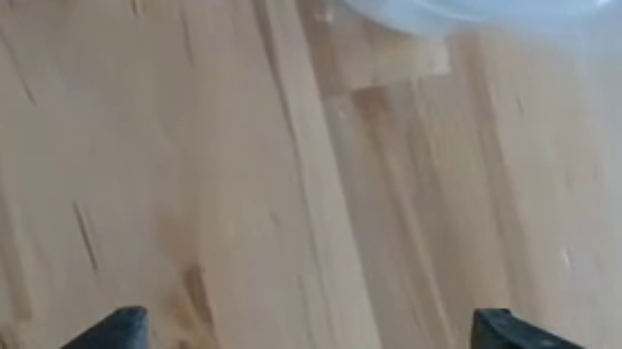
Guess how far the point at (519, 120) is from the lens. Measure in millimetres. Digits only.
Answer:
229
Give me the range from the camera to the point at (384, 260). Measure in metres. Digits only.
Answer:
0.21
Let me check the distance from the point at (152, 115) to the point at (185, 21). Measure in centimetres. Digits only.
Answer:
3
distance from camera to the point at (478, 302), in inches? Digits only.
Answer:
8
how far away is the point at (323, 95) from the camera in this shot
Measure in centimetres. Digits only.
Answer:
21
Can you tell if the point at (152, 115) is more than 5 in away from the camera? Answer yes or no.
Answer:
yes
